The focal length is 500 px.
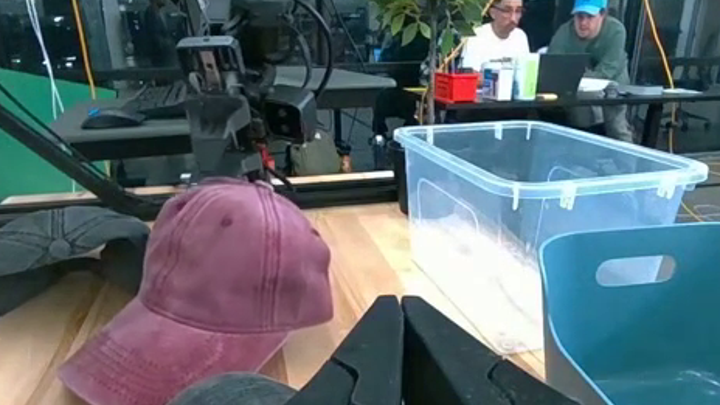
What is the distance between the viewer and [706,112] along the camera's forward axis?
495.0 cm

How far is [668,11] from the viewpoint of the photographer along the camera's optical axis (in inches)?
174.62

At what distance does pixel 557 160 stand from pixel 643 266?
0.707 feet

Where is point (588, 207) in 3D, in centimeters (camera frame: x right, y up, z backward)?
(16.5, -0.4, -36.3)

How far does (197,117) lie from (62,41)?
12.214 ft

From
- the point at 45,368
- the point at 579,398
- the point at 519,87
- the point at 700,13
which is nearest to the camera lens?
the point at 579,398

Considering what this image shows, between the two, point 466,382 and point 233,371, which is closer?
point 466,382

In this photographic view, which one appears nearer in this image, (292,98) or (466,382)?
(466,382)

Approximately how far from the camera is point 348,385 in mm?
64

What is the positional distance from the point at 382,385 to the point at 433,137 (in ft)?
1.742

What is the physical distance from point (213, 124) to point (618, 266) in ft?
1.159

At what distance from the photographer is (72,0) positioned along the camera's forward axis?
11.238ft

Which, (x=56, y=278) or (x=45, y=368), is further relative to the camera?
(x=56, y=278)

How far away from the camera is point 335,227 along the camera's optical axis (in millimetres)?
687

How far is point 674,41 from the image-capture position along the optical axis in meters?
4.549

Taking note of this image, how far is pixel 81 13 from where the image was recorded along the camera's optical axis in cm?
347.1

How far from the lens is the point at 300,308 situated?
14.50 inches

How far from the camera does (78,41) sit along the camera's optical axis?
350.9cm

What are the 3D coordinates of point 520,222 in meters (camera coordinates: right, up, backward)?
(0.114, -0.015, -0.356)

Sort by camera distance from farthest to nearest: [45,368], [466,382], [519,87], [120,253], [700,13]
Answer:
[700,13] → [519,87] → [120,253] → [45,368] → [466,382]

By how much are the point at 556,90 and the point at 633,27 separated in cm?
201.5

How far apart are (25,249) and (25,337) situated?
7.8 centimetres

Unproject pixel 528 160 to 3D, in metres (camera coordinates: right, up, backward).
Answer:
(0.201, 0.049, -0.602)
